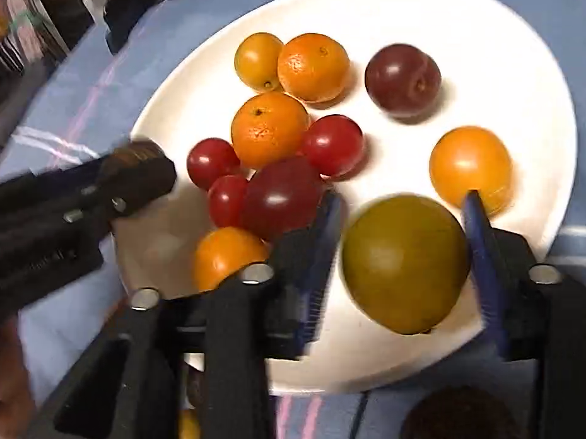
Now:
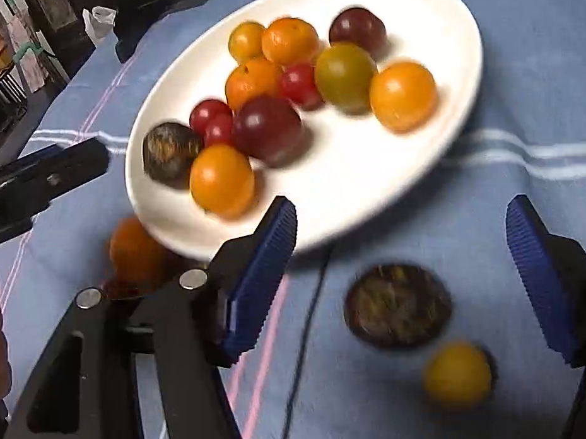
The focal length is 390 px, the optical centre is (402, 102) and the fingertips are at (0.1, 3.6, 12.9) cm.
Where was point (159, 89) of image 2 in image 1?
[153, 107]
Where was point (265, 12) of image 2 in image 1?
[282, 17]
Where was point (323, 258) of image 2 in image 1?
[365, 389]
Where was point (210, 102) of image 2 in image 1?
[214, 144]
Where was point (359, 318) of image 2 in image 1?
out of view
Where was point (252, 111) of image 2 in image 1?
[271, 186]
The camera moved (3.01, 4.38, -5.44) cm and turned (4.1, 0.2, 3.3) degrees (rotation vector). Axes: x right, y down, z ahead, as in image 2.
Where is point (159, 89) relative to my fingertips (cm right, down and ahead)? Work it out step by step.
Match in image 1: (153, 107)
Lens distortion: too large to triangulate
Estimated depth ≈ 27.3 cm
Right of the camera ≈ -19.9 cm
Down from the camera ≈ -1.1 cm
Offset = (right, down, depth) − fingertips = (-19.9, -1.1, 27.3) − (0.1, 3.6, 12.9) = (-20.0, -4.7, 14.4) cm
Between the fingers? no
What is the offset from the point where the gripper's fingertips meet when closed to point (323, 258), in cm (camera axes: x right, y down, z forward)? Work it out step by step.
Match in image 1: (365, 389)
Lens distortion: too large to triangulate
Estimated depth ≈ 18.0 cm
Right of the camera ≈ -3.9 cm
Down from the camera ≈ 7.7 cm
Offset = (right, down, depth) − fingertips = (-3.9, 7.7, 18.0) − (0.1, 3.6, 12.9) = (-4.0, 4.1, 5.1) cm
Between the fingers? no
